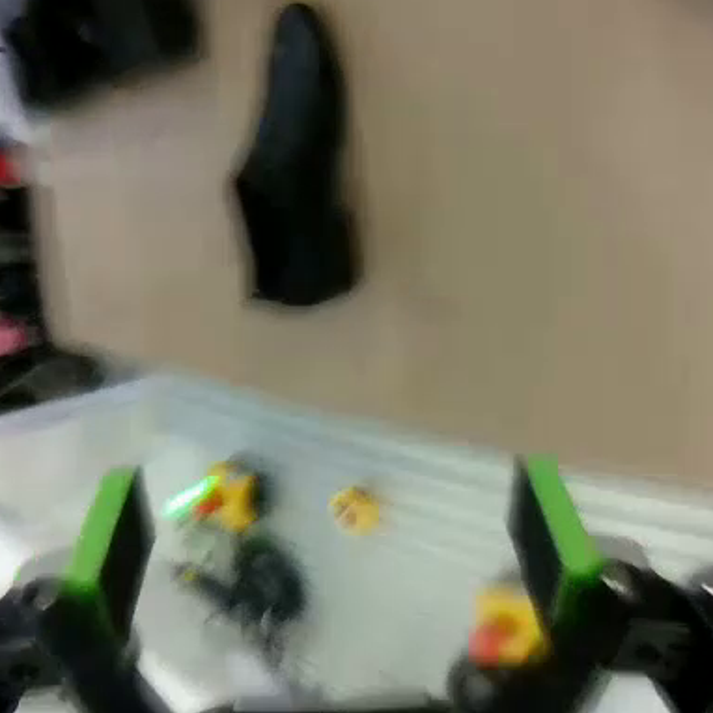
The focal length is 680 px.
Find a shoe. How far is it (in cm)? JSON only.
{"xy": [295, 153], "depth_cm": 54.5}
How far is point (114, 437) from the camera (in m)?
2.16
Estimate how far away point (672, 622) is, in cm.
8.8
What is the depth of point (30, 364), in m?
3.53
